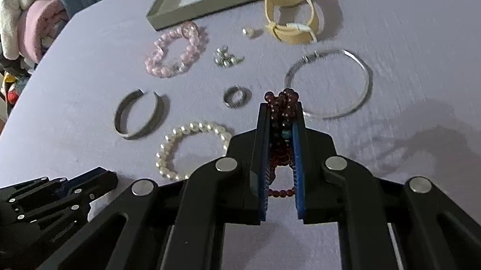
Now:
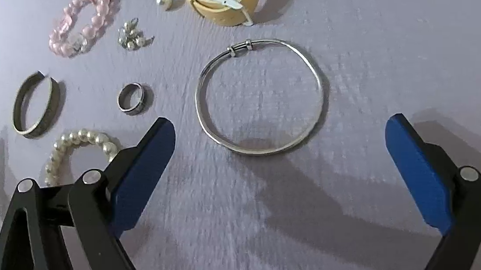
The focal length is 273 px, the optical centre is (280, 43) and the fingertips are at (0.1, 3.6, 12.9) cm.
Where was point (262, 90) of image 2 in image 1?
[328, 79]
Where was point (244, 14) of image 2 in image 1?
[311, 35]
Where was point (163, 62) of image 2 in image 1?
[255, 71]
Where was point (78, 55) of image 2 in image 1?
[176, 75]
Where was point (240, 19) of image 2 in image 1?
[308, 38]
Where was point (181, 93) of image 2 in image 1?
[273, 89]
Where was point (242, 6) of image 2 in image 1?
[310, 29]
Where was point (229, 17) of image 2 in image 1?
[300, 38]
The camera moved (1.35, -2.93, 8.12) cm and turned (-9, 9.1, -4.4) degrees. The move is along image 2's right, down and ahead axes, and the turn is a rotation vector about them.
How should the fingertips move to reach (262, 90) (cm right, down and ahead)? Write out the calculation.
In image 1: (328, 79)
Lens distortion: small
Corrected for the turn = (328, 79) rotated by (9, -9.1, 4.4) degrees = (283, 37)
Disparity in y = 37 - 90 = -53 px
Pixels from centre = 37 - 43 = -6 px
Depth = (focal length * move down - pixels from centre * move ahead) / disparity = (273 * (-2.93) - (-6) * 8.12) / (-53) = (-799.89 - (-48.72)) / (-53) = -751.17 / (-53) = 14.2 cm
Right of the camera = (x - centre x) * depth / focal length = (262 - 280) * 14.2 / 273 = -0.9 cm
Down from the camera = (y - centre y) * depth / focal length = (90 - 43) * 14.2 / 273 = 2.4 cm
From the fingertips = (right, down, depth) - fingertips = (-0.9, 2.4, 14.2) - (0.1, 3.6, 12.9) = (-1.0, -1.2, 1.3) cm
Would closing now pinch that exact spot? no
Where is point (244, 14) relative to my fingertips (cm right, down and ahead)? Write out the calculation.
In image 1: (311, 35)
Lens distortion: small
Corrected for the turn = (311, 35) rotated by (9, -9.1, 4.4) degrees = (270, -8)
Disparity in x = 270 - 244 = 26 px
Pixels from centre = 270 - 280 = -10 px
Depth = (focal length * move right - pixels from centre * move ahead) / disparity = (273 * 1.35 - (-10) * 8.12) / 26 = (368.55 - (-81.2)) / 26 = 449.75 / 26 = 17.3 cm
Right of the camera = (x - centre x) * depth / focal length = (244 - 280) * 17.3 / 273 = -2.3 cm
Down from the camera = (y - centre y) * depth / focal length = (14 - 43) * 17.3 / 273 = -1.8 cm
From the fingertips = (right, down, depth) - fingertips = (-2.3, -1.8, 17.3) - (0.1, 3.6, 12.9) = (-2.4, -5.4, 4.4) cm
Would closing now pinch that exact spot? no
